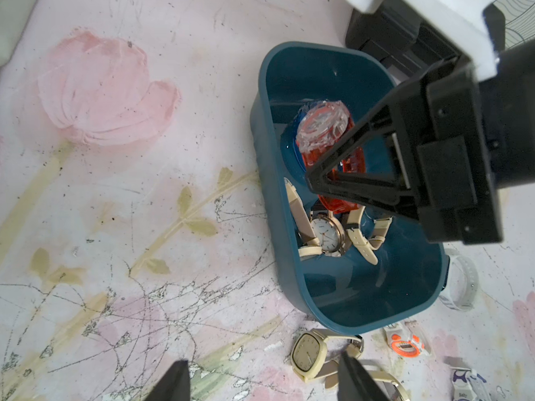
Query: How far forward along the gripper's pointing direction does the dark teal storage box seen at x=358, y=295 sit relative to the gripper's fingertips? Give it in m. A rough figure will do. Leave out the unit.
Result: 0.16
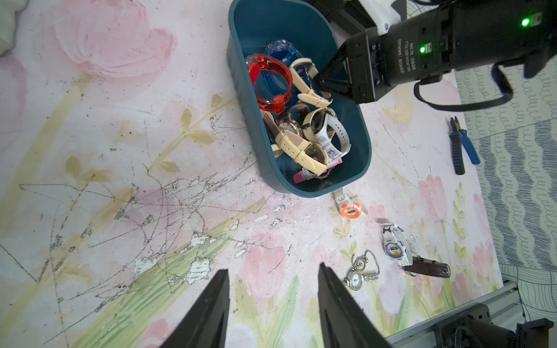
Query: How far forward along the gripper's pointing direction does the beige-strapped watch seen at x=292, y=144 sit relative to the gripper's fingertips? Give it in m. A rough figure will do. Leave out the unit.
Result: 0.16
